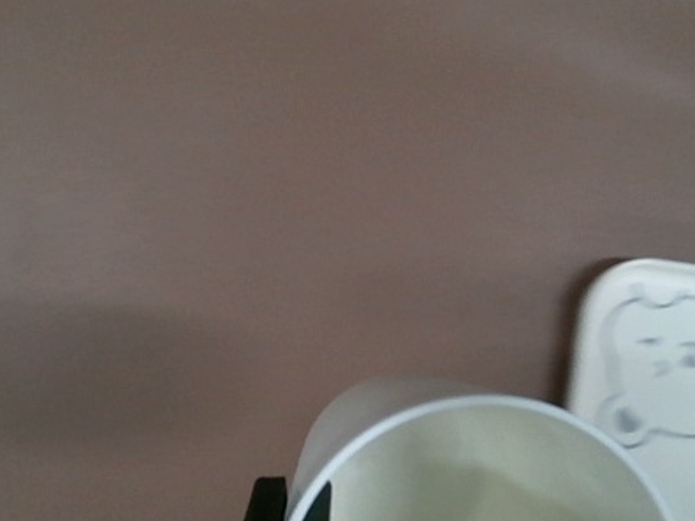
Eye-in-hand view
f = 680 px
what depth is the spot at <329, 11> at 35.8cm
Can you tell how far the spot at <366, 451> is from the camera? 20.7cm
Tell me how far it is between the spot at <271, 294> and the spot at <329, 11>. 15.0cm
